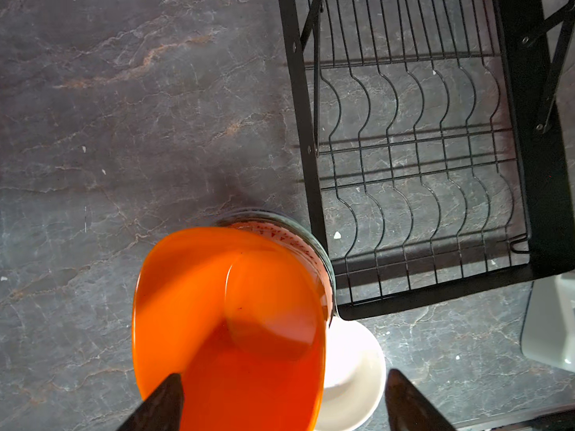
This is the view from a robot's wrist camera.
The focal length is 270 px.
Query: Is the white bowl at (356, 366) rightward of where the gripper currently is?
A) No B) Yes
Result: B
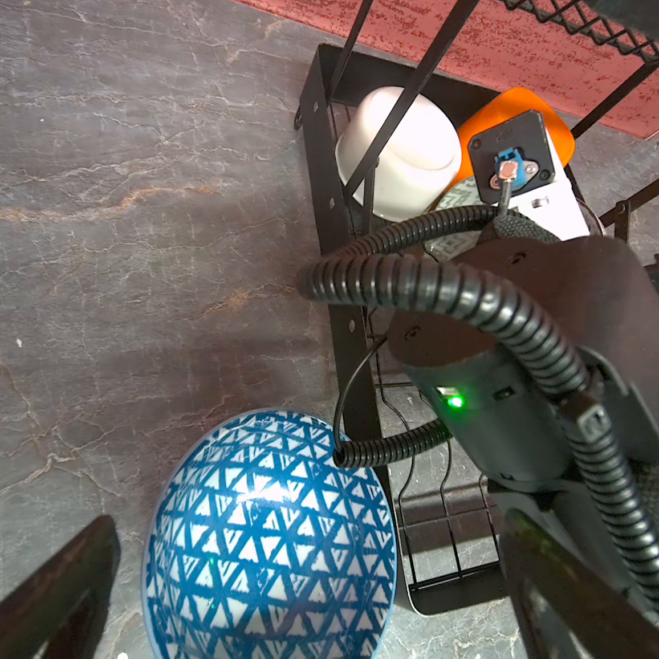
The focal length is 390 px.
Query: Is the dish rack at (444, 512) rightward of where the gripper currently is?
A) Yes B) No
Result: A
